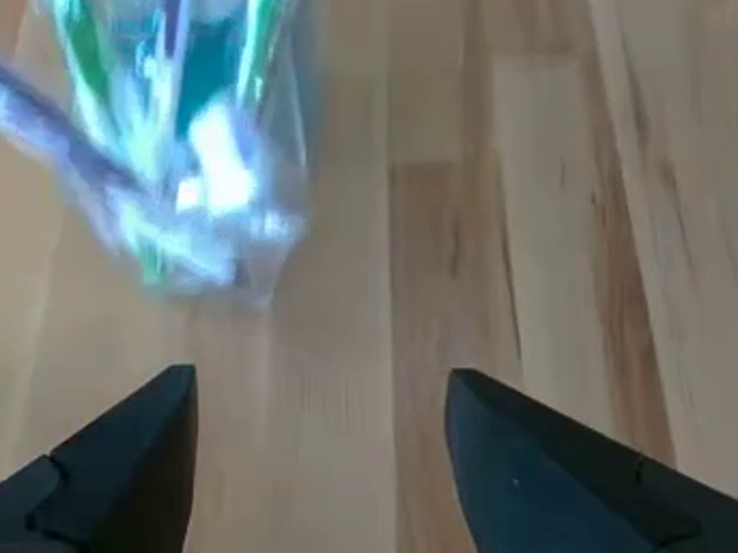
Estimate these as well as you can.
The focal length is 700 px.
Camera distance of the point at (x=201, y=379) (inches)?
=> 9.8 inches
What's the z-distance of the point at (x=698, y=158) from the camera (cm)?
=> 28.2 centimetres
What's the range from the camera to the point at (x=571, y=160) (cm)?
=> 28.4 centimetres
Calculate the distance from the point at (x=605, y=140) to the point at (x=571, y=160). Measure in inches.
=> 0.6 inches
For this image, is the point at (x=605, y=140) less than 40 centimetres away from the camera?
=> yep
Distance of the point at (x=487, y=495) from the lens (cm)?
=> 9.2 centimetres
